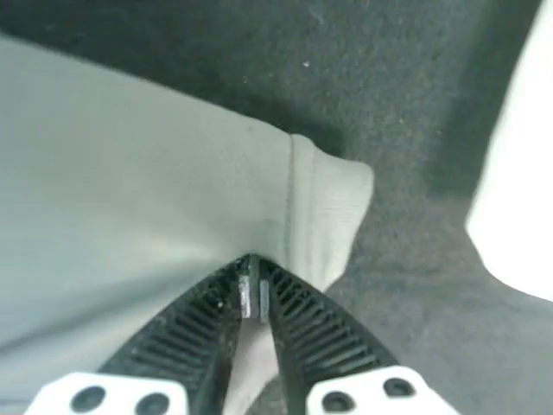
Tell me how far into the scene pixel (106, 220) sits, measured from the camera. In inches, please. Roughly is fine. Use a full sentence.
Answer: From the viewpoint of this photo, pixel (106, 220) is 5 in away.
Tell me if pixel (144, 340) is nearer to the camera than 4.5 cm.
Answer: no
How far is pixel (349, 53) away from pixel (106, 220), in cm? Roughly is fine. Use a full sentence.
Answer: The estimated distance from pixel (106, 220) to pixel (349, 53) is 10 cm.
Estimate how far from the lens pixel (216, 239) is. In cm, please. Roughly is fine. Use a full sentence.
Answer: In camera coordinates, pixel (216, 239) has a depth of 14 cm.
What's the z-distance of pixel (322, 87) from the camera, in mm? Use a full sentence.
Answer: Seen from the camera, pixel (322, 87) lies at a depth of 127 mm.
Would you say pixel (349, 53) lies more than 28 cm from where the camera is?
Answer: no
